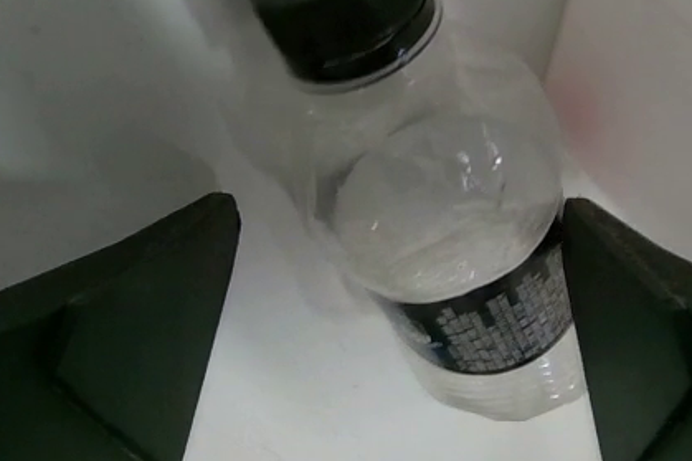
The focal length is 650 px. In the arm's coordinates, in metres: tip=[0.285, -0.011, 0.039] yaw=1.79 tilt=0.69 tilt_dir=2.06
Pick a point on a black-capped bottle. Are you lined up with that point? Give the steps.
Black-capped bottle: pixel (448, 215)
Spot straight below the gripper: (395, 209)
Gap right in the image ≈ 0.001 m
Gap up in the image ≈ 0.013 m
Image right, in the arm's axes = (cos(yaw), sin(yaw)) = (cos(1.79), sin(1.79)) = (-0.217, 0.976)
Image up, in the arm's axes = (-sin(yaw), cos(yaw)) = (-0.976, -0.217)
Move = gap right · image right + gap up · image up = 0.001 · (-0.217, 0.976) + 0.013 · (-0.976, -0.217) = (-0.013, -0.002) m
Target = tip + move = (0.285, -0.011) + (-0.013, -0.002) = (0.272, -0.013) m
Length of the move = √((-0.013)² + (-0.002)²) = 0.013 m
Lined up (within 0.02 m)? 0.013 < 0.02, so yes
